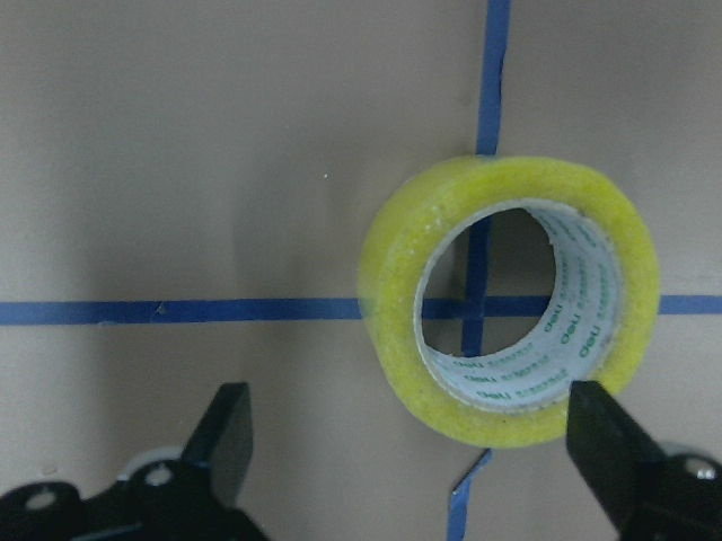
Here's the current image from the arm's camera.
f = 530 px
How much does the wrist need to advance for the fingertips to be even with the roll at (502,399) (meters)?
0.045
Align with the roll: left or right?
right
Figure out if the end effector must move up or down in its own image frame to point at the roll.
down
